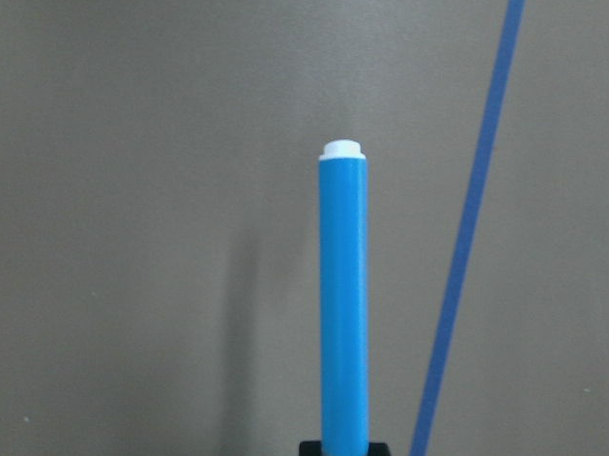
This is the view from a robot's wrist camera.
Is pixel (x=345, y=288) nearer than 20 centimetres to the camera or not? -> Yes.
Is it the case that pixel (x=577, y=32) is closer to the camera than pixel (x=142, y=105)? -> No.
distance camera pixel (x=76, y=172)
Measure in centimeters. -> Roughly 22.3 centimetres.
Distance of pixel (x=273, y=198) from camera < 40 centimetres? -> Yes.
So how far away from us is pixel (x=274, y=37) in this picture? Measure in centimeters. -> Close to 23.5 centimetres.
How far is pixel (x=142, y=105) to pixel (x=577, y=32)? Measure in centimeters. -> Around 25.4 centimetres.
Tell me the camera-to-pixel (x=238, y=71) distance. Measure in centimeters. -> About 23.3 centimetres from the camera.
